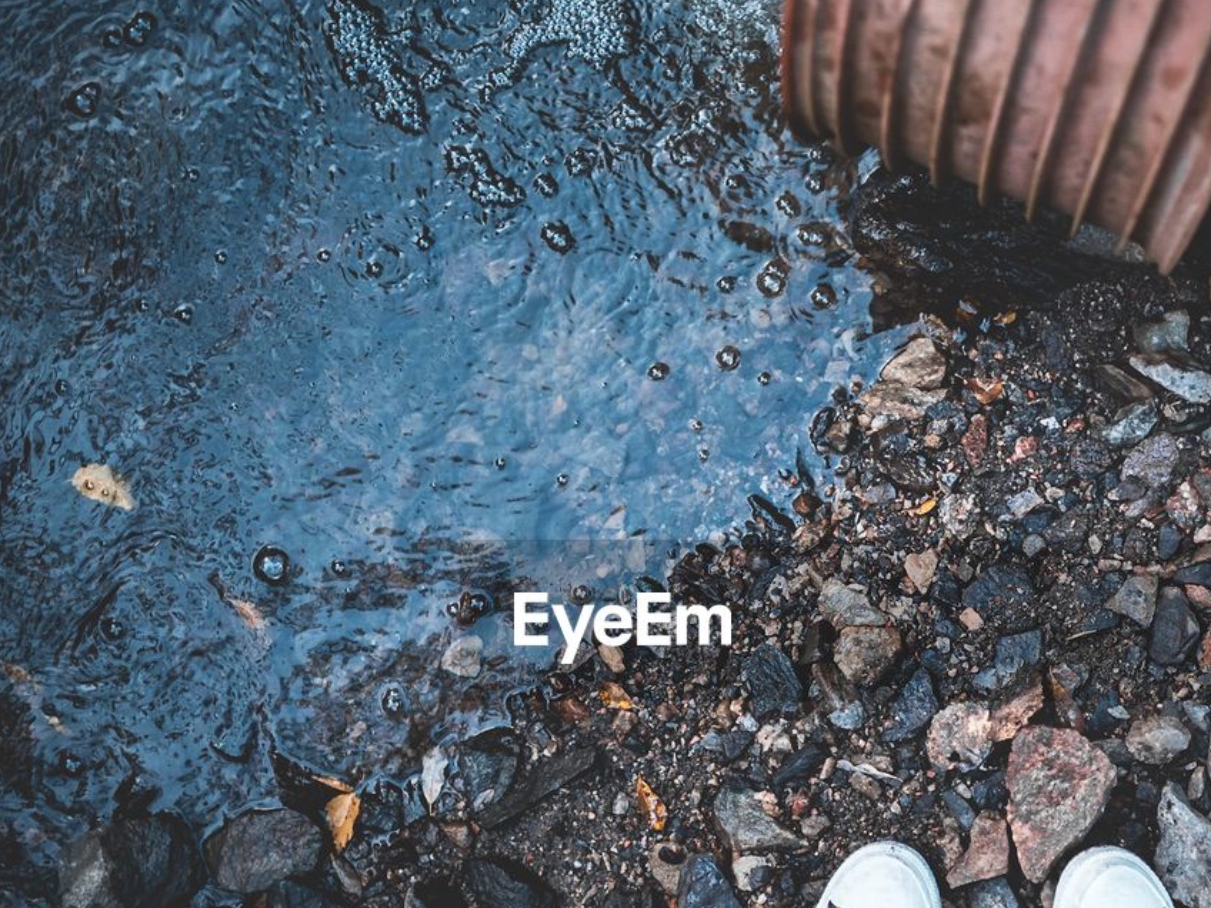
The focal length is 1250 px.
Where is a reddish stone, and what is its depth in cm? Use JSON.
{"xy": [1053, 794], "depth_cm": 81.1}
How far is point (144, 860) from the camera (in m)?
0.844
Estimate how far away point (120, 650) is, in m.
0.862
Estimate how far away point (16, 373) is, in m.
0.878
